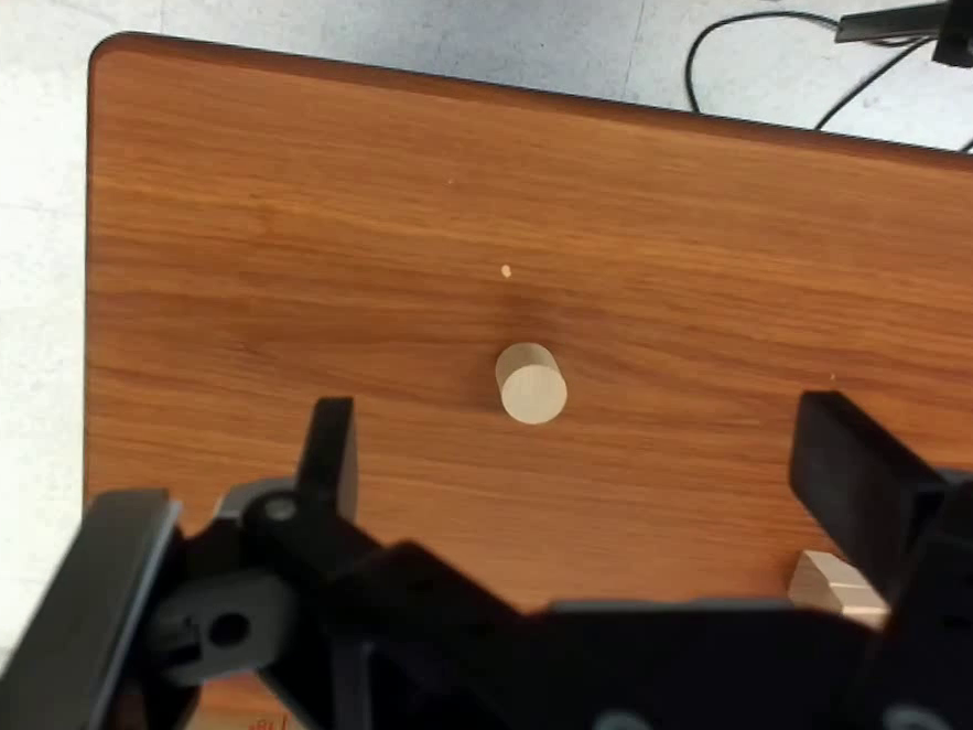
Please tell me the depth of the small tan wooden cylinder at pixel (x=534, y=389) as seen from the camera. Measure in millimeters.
359

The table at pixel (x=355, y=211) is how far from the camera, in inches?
14.7

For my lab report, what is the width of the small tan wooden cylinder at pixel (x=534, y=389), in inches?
1.2

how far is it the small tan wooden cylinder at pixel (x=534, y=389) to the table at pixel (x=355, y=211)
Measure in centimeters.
11.6

